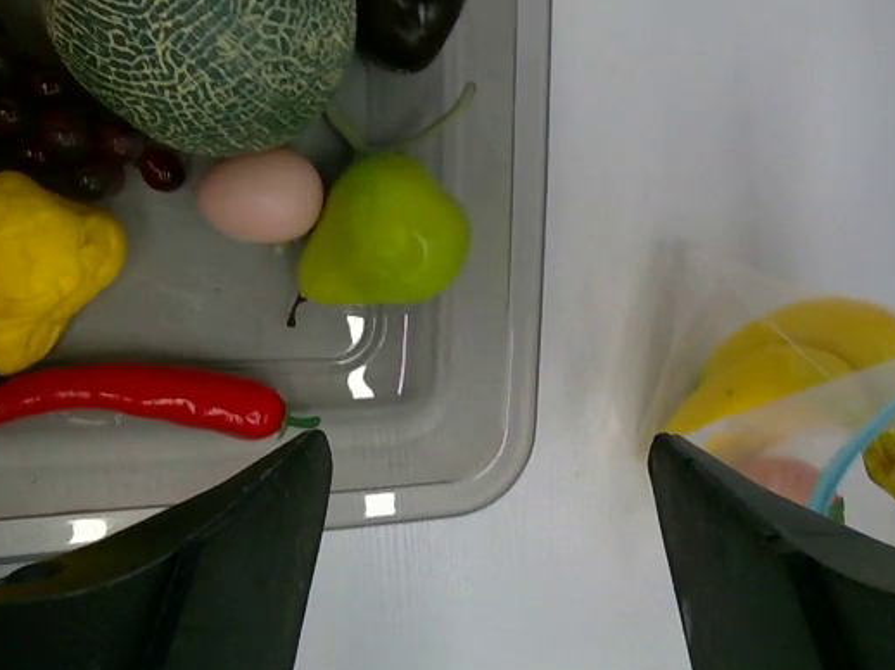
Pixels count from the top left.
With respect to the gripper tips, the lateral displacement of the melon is 3.9 inches left.
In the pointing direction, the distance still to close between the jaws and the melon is 6.1 inches.
